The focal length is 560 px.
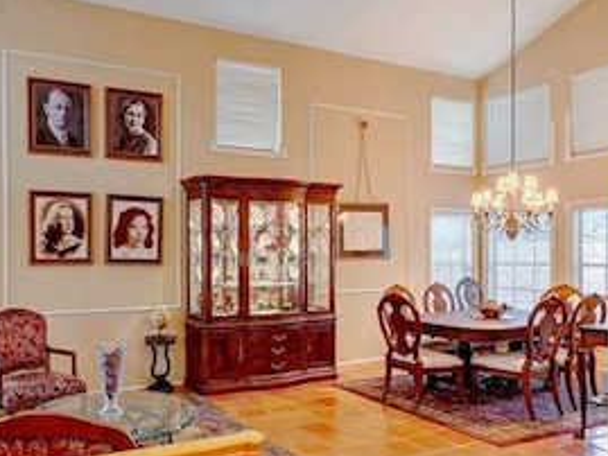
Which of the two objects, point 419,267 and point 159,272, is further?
point 419,267

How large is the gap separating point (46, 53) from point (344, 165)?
361 centimetres

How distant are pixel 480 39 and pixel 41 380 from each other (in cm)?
629

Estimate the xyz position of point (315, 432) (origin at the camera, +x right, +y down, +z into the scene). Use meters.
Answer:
(0.04, 1.62, 4.40)

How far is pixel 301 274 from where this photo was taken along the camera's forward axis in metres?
6.16

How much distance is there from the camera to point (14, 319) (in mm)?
4253

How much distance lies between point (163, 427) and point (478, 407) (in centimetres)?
333

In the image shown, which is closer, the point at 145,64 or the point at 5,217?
the point at 5,217

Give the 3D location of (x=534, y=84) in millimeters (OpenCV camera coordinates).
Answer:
(2657, -1705, 7581)

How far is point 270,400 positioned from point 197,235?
178 centimetres

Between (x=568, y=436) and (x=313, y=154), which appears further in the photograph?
(x=313, y=154)

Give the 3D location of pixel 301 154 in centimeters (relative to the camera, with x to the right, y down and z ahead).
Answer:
(-11, -83, 662)

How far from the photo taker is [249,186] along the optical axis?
5737mm

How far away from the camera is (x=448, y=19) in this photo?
681cm

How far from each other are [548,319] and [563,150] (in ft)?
9.87

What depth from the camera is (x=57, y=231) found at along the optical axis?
4.89 m

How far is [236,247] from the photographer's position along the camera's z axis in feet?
18.8

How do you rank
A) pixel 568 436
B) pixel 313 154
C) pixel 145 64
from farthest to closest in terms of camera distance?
pixel 313 154
pixel 145 64
pixel 568 436

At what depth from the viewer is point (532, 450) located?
4260 millimetres

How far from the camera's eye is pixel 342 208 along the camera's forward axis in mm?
6908

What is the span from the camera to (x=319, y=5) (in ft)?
19.6

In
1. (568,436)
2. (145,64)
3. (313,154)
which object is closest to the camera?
(568,436)

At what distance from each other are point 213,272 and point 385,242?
2522 millimetres
